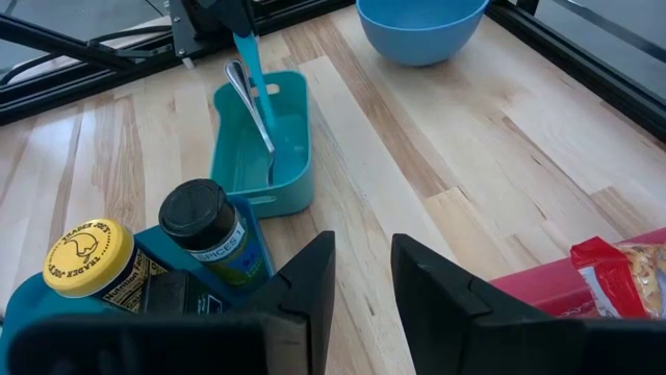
**How far is the metal utensil at (258, 116) from where the picture was taken?
[1] 36.2 centimeters [2] 74.5 centimeters [3] 17.6 centimeters**
1

**Work out how far the metal utensil at (258, 116) is from the surface at (83, 275).
[1] 39.2 centimeters [2] 7.0 centimeters [3] 12.5 centimeters [4] 22.1 centimeters**
4

**Camera distance of the surface at (531, 263)?
[1] 65.1 centimeters [2] 17.1 centimeters [3] 41.7 centimeters [4] 26.7 centimeters**
4

**From the surface at (30, 238), how far is the surface at (631, 255)?
[1] 51.4 centimeters [2] 73.0 centimeters**
1

**Could you tell me how far apart the surface at (531, 263) and the surface at (314, 27) really are?
[1] 43.7 centimeters [2] 9.8 centimeters [3] 92.2 centimeters [4] 20.7 centimeters**
1

**Are the camera and the surface at (83, 275) separated by more than 10 centimeters?
[1] Yes [2] No**
1

**Is the separation between the surface at (454, 298) and the camera under 3.4 centimeters?
[1] Yes [2] No**
2

**Tell me the distance between the camera and the surface at (631, 255).
[1] 16.9 centimeters [2] 56.8 centimeters [3] 37.9 centimeters [4] 25.3 centimeters**
1

